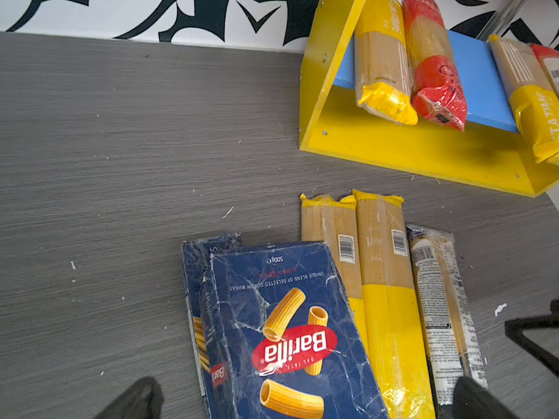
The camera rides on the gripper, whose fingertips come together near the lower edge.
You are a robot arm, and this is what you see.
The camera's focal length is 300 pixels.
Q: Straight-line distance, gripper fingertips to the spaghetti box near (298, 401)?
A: 20.3 centimetres.
